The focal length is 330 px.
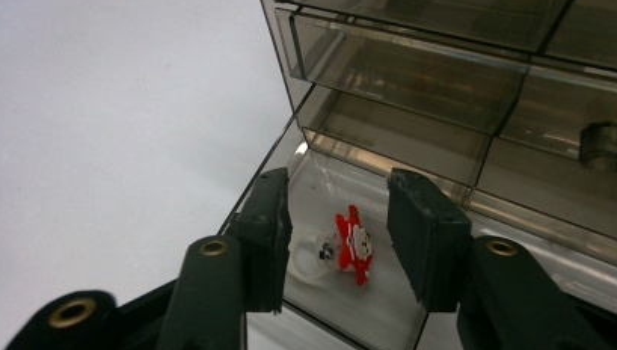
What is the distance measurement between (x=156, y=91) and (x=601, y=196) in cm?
22.9

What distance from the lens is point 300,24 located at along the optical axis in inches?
4.27

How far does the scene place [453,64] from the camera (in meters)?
0.092

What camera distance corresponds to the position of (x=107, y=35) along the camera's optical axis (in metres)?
0.238

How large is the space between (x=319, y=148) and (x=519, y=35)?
3.74 inches

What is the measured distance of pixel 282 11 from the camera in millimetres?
107

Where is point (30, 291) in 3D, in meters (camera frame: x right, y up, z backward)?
(-0.126, -0.053, -0.148)

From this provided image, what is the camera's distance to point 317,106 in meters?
0.162

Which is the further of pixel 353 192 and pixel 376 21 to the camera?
pixel 353 192

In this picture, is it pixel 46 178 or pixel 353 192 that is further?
pixel 46 178

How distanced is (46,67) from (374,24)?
0.247m

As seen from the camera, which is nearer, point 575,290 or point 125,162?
point 575,290

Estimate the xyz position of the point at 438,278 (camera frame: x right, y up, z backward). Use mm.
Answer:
(26, -21, -66)

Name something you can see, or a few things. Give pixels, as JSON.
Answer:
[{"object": "clear ring", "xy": [303, 260]}]

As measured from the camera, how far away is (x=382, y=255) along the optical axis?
0.131m

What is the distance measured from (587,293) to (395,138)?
0.092m

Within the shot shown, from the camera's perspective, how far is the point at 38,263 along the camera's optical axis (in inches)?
6.08

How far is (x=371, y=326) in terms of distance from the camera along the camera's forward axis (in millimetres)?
120
